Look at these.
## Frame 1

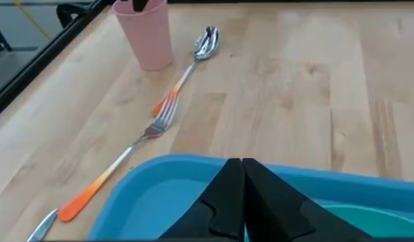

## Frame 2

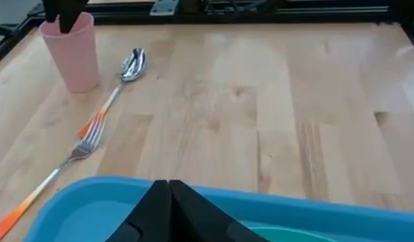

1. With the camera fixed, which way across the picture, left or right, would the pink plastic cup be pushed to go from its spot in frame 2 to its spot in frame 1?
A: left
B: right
B
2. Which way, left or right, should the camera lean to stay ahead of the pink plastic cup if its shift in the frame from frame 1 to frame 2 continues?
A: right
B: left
B
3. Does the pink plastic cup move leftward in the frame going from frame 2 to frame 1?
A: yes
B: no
B
